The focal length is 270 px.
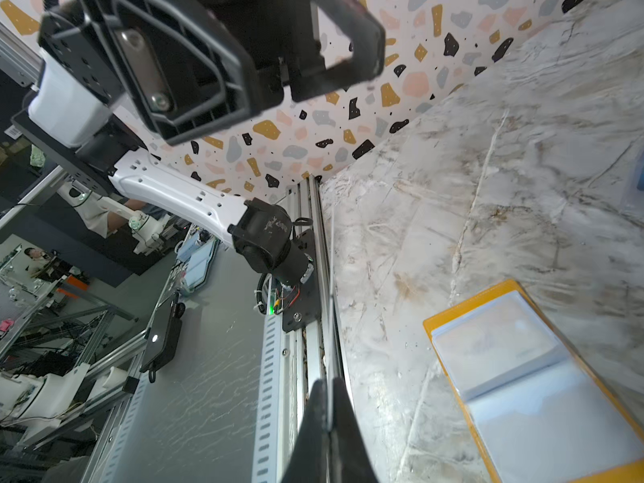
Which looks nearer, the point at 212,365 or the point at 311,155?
the point at 212,365

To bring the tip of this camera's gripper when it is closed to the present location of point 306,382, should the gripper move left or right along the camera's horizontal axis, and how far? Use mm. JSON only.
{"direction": "left", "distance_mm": 23}

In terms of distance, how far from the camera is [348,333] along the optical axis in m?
0.36

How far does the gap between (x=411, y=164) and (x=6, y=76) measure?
83.8 cm

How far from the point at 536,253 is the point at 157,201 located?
0.49 meters

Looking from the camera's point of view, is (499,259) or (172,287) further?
(172,287)

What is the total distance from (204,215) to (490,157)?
1.393 feet

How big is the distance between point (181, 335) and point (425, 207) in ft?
1.88

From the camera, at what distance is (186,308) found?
686 mm

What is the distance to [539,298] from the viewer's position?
0.855 ft

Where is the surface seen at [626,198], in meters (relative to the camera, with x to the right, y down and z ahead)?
(0.302, -0.040, 0.259)

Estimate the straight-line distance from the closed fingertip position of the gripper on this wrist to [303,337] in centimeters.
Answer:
33.1

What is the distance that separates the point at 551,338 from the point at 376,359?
17.1 centimetres

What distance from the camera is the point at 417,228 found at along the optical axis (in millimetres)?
398

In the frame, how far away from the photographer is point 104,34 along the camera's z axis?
110 millimetres

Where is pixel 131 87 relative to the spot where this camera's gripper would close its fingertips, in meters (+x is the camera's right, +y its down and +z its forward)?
(-0.083, -0.111, 0.023)

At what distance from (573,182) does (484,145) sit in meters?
0.14

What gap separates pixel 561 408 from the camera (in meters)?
0.20

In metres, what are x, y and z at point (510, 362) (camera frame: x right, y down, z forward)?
(0.166, 0.100, 0.236)

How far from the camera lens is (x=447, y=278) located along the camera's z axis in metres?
0.33

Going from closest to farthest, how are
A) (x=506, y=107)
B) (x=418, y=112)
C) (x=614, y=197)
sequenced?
(x=614, y=197) → (x=506, y=107) → (x=418, y=112)

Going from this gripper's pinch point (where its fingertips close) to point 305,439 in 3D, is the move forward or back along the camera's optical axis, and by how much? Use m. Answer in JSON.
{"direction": "back", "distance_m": 0.027}

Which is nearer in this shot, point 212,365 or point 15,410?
point 212,365

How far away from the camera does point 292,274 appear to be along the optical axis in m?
0.45

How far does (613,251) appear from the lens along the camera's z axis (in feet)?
0.81

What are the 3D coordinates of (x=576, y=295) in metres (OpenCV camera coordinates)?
(0.235, 0.046, 0.244)

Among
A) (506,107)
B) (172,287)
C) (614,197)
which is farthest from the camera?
(172,287)
